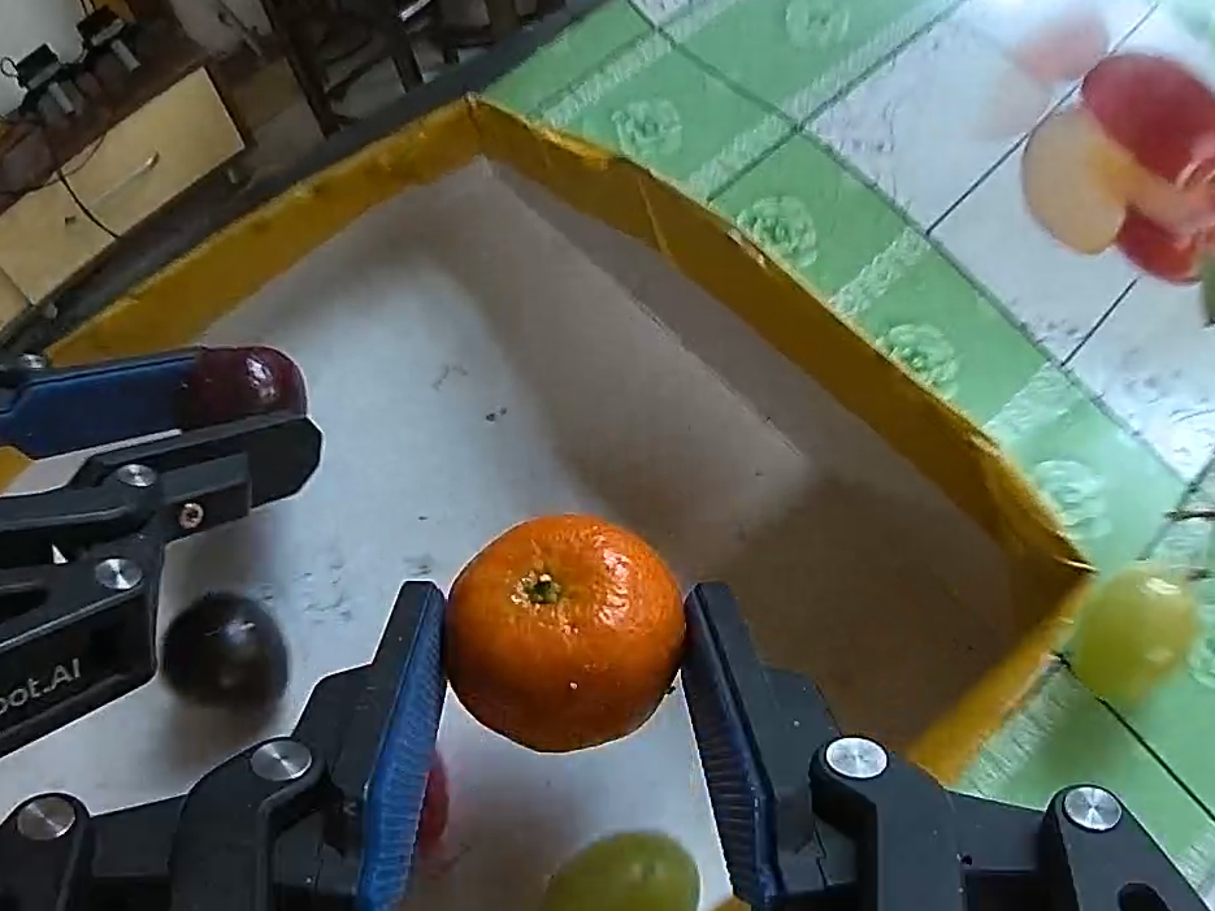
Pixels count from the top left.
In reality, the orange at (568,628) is 3.4 cm wide.
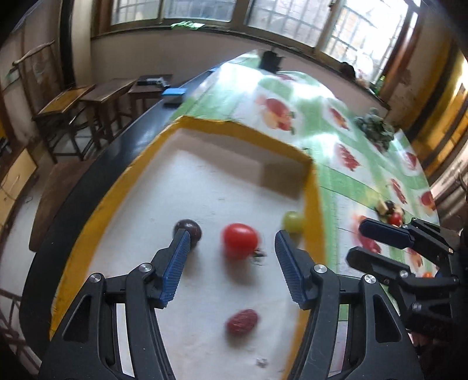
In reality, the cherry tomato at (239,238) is 3.0 cm wide.
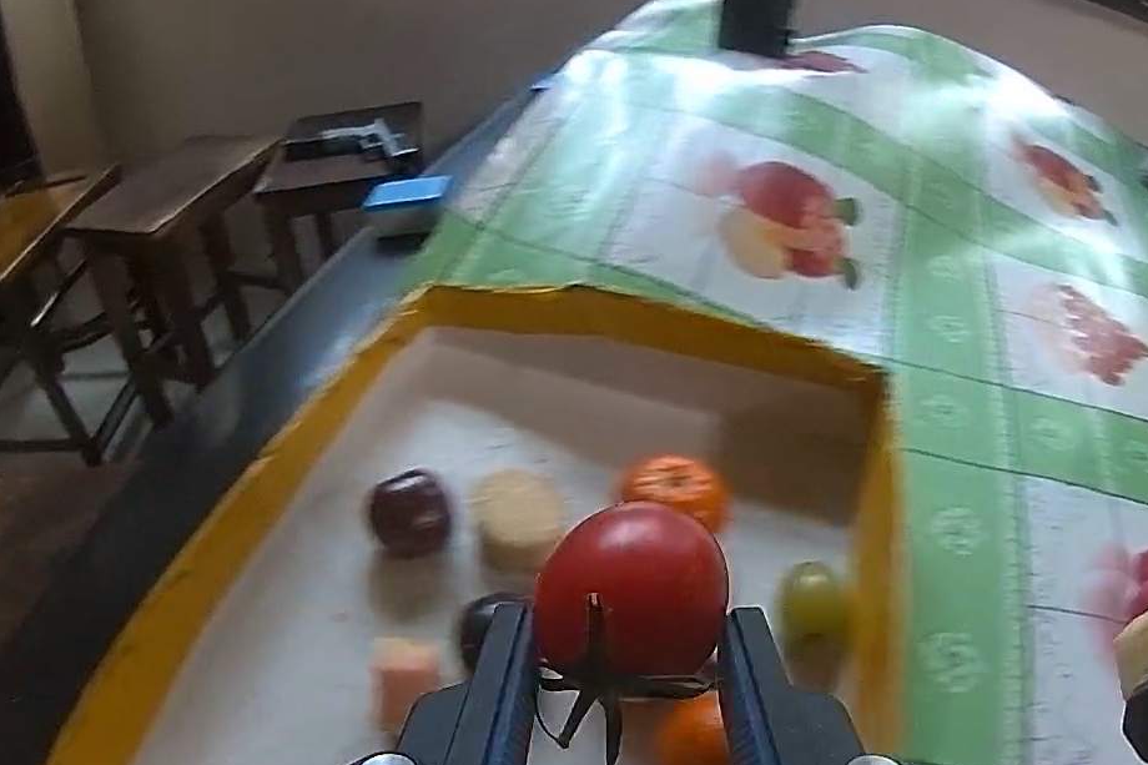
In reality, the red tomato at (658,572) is 2.9 cm wide.
